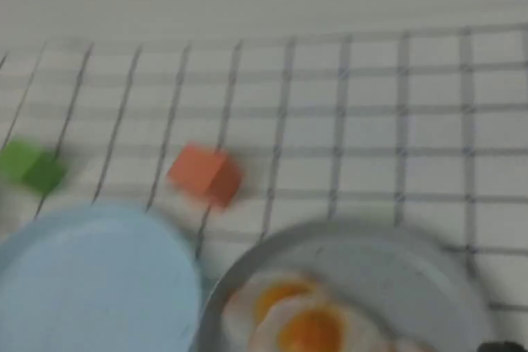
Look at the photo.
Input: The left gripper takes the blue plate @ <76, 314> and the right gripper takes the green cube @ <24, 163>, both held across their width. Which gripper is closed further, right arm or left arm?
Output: right arm
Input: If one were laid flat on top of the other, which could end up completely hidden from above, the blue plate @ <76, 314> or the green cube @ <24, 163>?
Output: the green cube
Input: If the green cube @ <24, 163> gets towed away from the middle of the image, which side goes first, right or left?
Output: left
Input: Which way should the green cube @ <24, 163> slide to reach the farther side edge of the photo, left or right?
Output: right
